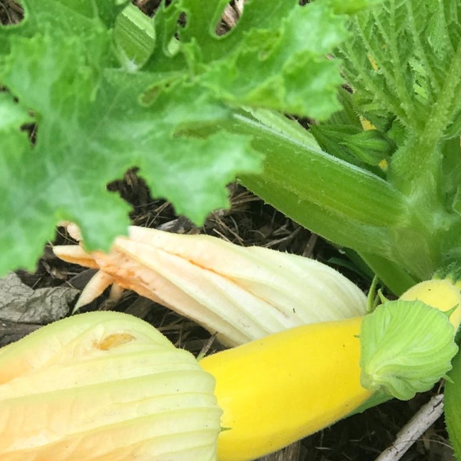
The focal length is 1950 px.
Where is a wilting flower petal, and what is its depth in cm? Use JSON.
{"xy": [220, 282], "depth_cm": 64.3}
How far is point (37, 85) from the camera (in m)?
0.515
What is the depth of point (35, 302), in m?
0.741
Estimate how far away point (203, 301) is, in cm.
64.7
